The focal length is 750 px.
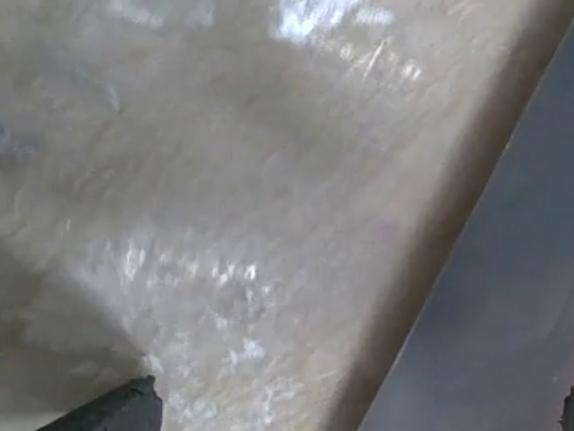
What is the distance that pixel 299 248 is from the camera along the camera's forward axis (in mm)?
149

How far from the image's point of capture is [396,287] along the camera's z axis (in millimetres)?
162

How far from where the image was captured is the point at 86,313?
0.141m

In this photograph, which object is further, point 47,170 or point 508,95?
point 508,95

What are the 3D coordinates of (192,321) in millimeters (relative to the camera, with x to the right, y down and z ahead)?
(-18, 21, 149)

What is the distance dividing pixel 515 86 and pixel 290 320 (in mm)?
66

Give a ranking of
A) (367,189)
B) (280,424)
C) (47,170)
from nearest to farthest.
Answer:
1. (47,170)
2. (367,189)
3. (280,424)

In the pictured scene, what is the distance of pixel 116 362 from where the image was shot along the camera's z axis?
14.8cm

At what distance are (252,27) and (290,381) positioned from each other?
7.8 centimetres

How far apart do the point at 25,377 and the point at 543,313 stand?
0.117 m

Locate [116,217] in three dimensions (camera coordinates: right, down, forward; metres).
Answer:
(-0.028, 0.001, 0.134)

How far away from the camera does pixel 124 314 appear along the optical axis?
14.4cm

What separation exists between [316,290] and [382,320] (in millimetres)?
20

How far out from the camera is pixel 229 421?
0.165m

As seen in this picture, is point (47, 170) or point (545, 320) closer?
point (47, 170)

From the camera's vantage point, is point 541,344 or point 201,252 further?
point 541,344

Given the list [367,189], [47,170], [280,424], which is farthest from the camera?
[280,424]

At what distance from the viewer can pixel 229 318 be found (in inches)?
5.98

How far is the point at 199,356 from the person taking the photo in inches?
6.06

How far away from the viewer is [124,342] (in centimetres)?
14.6

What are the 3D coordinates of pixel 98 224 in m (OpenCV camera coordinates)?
(-0.031, 0.002, 0.133)
